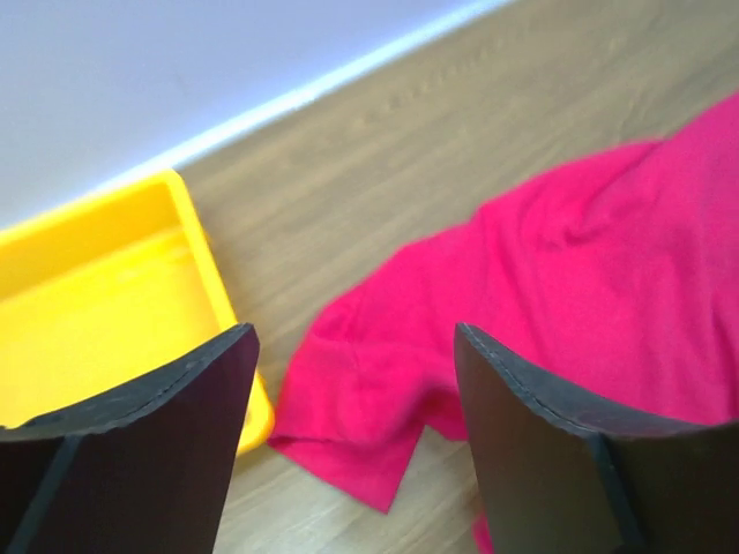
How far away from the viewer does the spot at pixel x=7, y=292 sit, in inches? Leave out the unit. 15.3
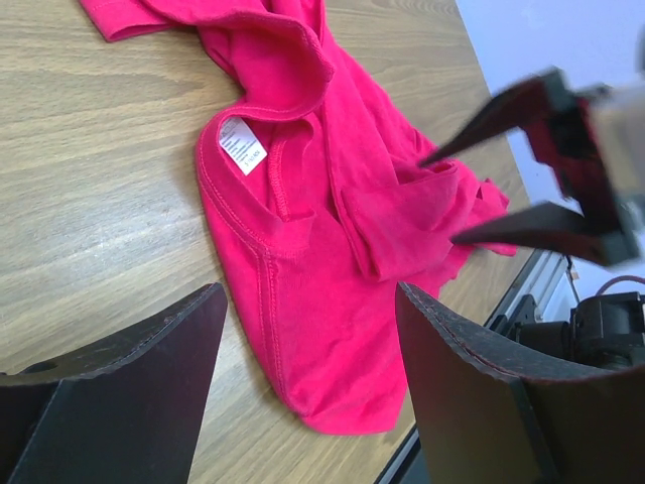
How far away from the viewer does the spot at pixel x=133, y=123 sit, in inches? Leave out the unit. 8.9
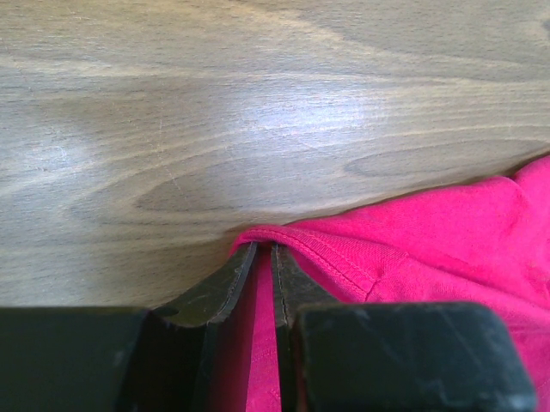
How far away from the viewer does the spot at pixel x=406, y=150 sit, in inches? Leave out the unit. 6.9
